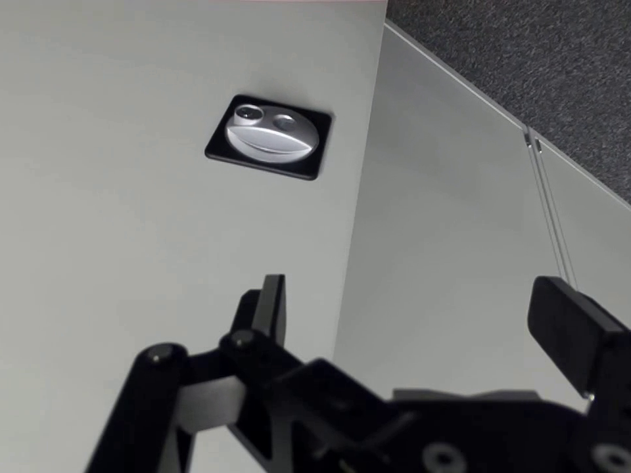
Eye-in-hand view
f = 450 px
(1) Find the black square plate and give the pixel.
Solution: <271, 134>
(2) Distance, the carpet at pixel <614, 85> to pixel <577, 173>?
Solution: 0.28 m
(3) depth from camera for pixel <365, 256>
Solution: 0.69 m
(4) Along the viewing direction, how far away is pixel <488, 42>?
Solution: 1.25 m
